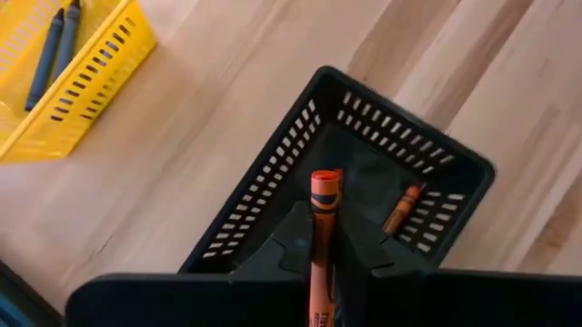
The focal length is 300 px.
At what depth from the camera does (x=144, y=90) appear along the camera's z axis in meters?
0.24

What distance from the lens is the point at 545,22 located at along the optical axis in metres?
0.22

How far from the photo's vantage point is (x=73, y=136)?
0.23 meters

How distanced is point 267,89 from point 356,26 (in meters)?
0.09

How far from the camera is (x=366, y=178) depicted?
21.3cm

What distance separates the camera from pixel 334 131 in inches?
8.61

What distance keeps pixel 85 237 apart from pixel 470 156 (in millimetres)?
274

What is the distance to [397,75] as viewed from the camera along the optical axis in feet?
0.73

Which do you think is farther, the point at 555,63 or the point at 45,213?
the point at 45,213

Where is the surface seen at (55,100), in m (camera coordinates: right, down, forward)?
(-0.156, -0.043, 0.191)

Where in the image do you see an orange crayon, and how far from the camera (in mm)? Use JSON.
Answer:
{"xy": [324, 196], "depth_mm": 92}

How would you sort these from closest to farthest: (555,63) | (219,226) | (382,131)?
1. (219,226)
2. (382,131)
3. (555,63)

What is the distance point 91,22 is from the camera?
0.813 feet

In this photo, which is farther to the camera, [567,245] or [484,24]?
[484,24]

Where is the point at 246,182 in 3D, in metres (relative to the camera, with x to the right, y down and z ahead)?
(-0.026, 0.009, 0.169)

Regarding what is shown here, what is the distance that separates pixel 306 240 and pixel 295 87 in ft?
0.57

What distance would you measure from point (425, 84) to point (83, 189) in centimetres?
27.9

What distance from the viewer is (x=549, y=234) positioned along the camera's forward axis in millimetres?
199
